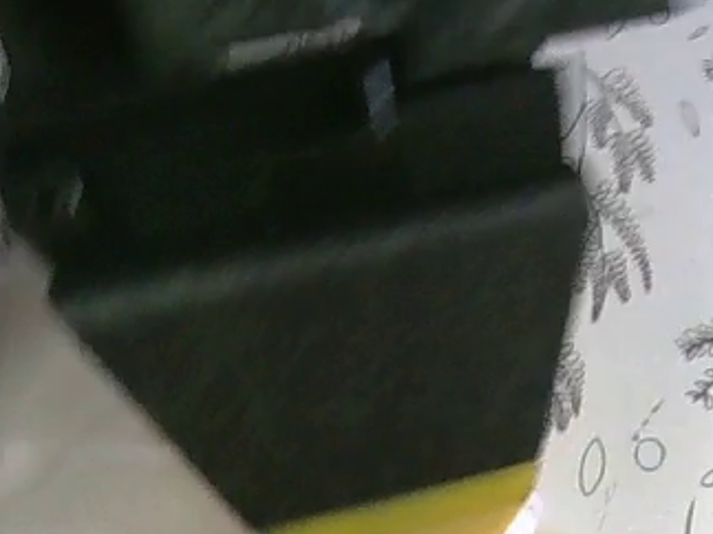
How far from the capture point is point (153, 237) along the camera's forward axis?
0.094 metres

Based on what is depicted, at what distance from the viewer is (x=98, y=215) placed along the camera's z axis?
94 millimetres

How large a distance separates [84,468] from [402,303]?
9.4 cm

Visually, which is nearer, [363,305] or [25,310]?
[363,305]

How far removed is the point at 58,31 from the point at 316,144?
0.026 metres

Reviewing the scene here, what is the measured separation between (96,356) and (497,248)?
4.3 cm

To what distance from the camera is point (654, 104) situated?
20.1 centimetres

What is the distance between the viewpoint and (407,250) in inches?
3.55

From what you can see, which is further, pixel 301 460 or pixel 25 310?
pixel 25 310

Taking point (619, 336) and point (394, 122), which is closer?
point (394, 122)

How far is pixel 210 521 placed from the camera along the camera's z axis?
0.153m

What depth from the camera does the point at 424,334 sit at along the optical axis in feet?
0.308

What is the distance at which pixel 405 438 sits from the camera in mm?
98

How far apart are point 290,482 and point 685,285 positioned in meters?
0.109

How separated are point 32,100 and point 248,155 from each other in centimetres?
2.1

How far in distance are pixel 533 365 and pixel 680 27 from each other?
150 millimetres

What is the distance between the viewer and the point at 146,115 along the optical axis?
91 millimetres

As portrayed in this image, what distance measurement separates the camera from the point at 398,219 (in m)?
0.091

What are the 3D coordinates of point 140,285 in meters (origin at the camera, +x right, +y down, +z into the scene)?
(-0.022, 0.002, 0.089)

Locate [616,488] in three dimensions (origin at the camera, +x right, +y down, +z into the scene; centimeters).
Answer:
(4.8, 4.1, 15.1)

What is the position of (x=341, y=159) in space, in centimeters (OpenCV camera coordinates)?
(-0.1, -1.1, 9.3)
